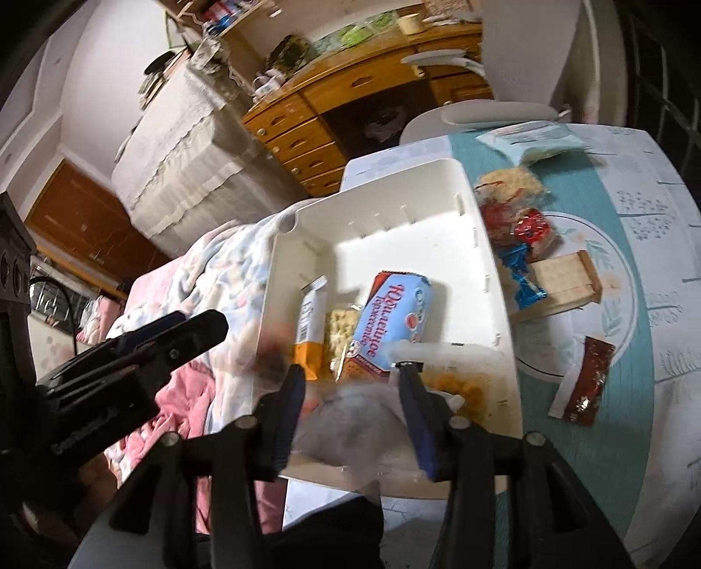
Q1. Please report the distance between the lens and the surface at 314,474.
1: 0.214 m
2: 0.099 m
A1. 1

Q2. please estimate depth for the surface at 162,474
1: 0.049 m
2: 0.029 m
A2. 1

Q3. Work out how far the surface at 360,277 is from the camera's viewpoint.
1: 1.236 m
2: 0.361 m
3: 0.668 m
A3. 2

